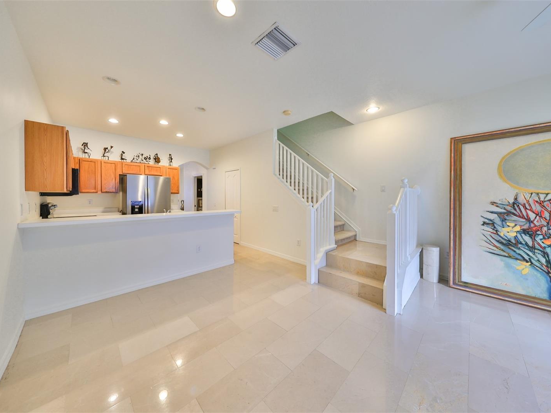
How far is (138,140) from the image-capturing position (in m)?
4.78

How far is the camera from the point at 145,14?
1610mm

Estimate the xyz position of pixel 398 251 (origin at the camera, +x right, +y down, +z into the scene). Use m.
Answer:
(1.41, 0.53, 2.44)

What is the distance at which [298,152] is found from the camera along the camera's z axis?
18.4 ft

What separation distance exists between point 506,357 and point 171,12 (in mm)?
3984

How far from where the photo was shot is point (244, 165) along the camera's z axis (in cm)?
510

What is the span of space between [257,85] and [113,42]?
155 centimetres

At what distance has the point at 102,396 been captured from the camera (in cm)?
126

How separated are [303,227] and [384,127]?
2.44 meters

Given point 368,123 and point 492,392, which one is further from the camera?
point 368,123

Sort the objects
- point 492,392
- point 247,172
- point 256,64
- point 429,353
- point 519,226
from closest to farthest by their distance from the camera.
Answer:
point 492,392 < point 429,353 < point 256,64 < point 519,226 < point 247,172

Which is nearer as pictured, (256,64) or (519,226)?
(256,64)

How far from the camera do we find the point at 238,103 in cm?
317

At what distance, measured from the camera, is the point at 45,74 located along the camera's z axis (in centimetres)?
224

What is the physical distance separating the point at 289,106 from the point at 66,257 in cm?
369

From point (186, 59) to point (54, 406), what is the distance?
3044mm

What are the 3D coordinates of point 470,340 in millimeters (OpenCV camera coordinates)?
(1798, 1244, 1982)

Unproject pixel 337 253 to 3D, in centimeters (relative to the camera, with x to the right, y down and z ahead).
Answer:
(101, 77, 340)

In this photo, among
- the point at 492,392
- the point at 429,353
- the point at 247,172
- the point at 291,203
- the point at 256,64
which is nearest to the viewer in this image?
the point at 492,392

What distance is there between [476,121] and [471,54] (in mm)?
1227

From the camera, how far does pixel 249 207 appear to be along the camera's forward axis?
5061 mm

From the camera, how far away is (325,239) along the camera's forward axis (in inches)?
139

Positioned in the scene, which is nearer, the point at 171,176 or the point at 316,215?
the point at 316,215
